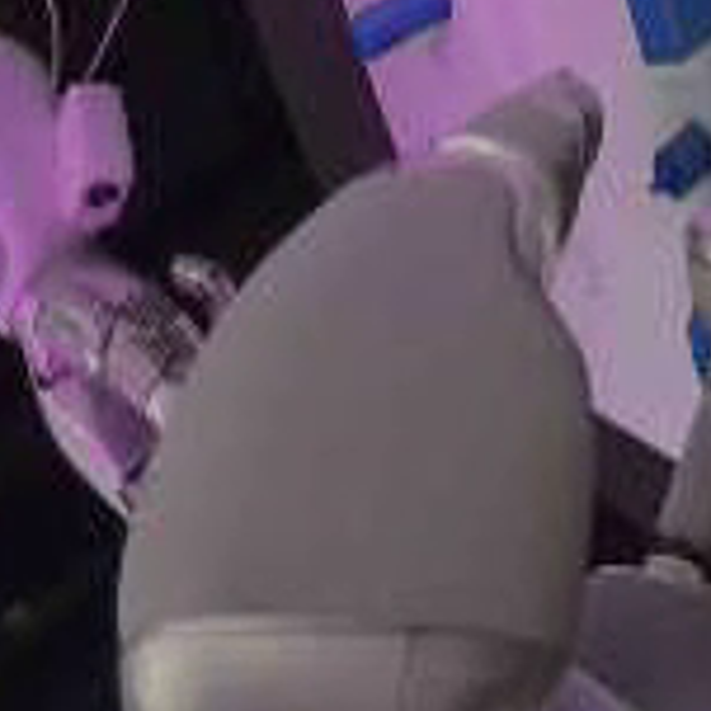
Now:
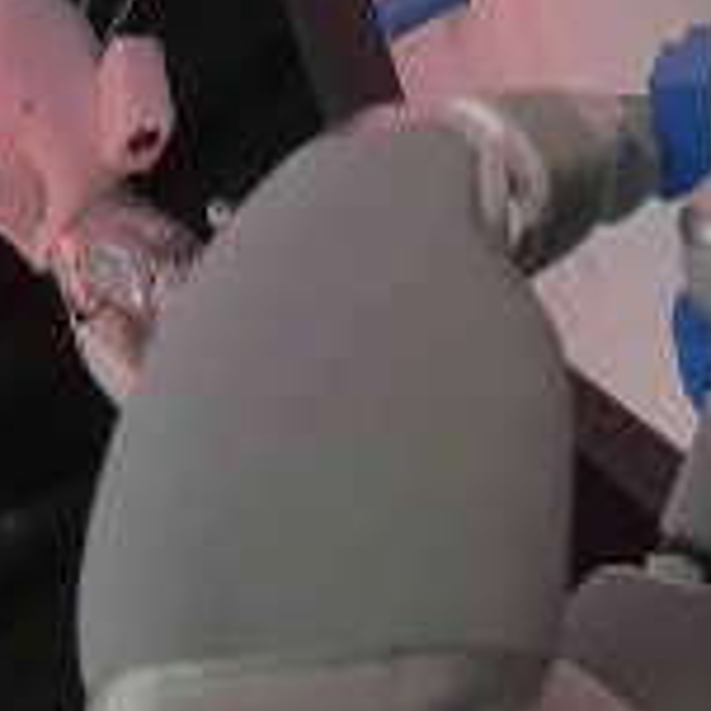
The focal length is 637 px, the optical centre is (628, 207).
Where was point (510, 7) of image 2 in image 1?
[493, 10]
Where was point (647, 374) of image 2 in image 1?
[663, 395]
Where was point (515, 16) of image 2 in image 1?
[499, 19]
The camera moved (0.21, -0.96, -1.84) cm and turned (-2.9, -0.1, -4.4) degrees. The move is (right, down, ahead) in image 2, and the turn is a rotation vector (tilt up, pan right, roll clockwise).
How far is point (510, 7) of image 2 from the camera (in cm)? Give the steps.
Same point in image 1: (493, 10)
Lens distortion: too large to triangulate
Estimated depth ≈ 24.0 cm
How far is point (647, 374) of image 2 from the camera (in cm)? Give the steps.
Same point in image 1: (663, 395)
Lens distortion: too large to triangulate
Estimated depth ≈ 29.3 cm
